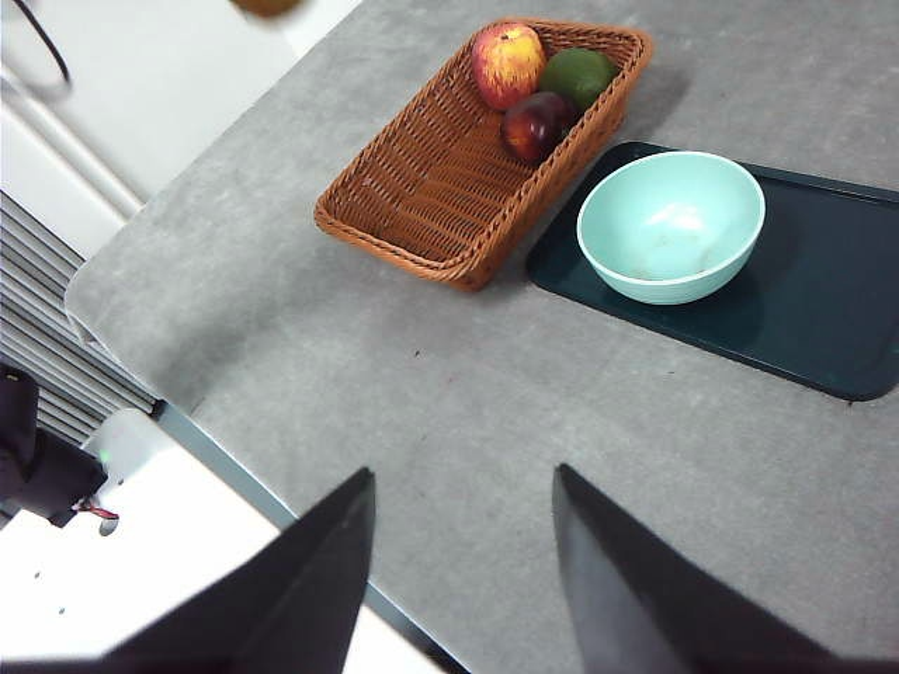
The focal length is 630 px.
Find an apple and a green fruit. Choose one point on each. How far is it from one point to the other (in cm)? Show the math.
Apple: at (507, 52), depth ≈ 56.8 cm
Green fruit: at (576, 73), depth ≈ 54.1 cm
Offset in the image plane ≈ 6.4 cm
Depth offset = 56.8 − 54.1 = 2.7 cm
Straight-line distance = √(offset in the image plane² + depth offset²) = √(6.4² + 2.7²) = 6.9 cm
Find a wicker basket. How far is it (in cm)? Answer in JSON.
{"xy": [436, 200], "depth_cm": 59.6}
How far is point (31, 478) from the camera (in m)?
0.497
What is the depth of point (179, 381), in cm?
58.7
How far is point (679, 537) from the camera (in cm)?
36.7
